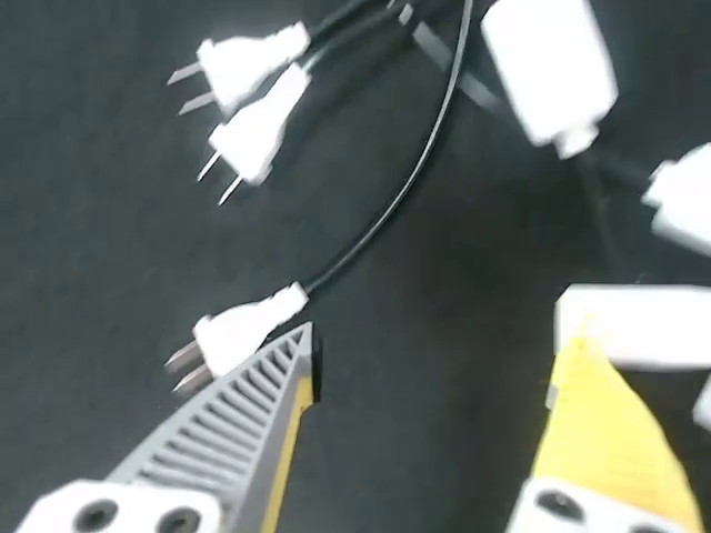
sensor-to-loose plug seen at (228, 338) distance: 18.1 cm
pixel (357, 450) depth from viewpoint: 19.0 cm
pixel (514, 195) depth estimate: 19.1 cm
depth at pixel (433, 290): 19.1 cm
